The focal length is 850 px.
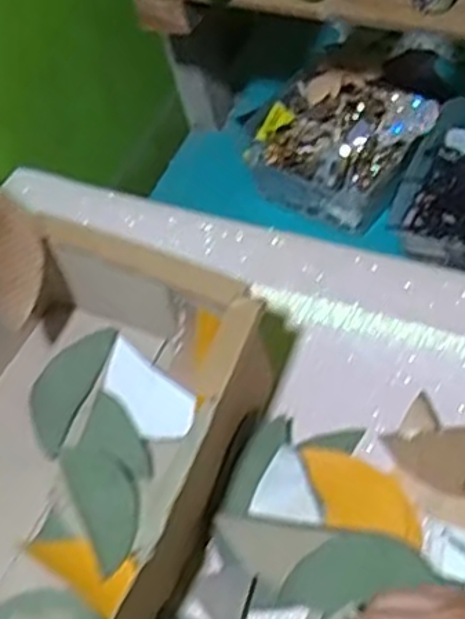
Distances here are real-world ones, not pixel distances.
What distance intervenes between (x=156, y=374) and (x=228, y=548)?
144 mm

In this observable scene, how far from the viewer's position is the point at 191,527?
0.546 meters

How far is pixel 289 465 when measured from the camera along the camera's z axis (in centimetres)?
56.1

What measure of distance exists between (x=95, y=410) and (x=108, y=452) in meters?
0.036

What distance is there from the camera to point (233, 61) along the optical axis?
106.1 centimetres

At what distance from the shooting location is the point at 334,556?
1.748ft

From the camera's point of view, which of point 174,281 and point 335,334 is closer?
point 174,281

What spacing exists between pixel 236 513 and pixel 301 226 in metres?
0.389

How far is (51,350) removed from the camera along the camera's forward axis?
2.191ft

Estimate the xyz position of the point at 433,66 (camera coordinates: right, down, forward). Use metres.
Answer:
(0.235, -0.282, 0.962)

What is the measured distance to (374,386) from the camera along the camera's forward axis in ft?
1.973

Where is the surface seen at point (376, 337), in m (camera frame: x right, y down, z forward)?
(0.106, 0.020, 0.615)

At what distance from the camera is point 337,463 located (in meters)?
0.566

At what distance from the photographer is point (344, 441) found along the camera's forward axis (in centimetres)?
58.2

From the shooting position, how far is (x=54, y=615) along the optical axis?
1.697ft

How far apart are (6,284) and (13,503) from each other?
14.9 cm

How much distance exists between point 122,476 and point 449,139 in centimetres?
47.5

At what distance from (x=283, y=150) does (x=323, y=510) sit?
40.9 cm

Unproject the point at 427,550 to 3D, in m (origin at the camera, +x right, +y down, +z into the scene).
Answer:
(0.123, 0.153, 0.529)
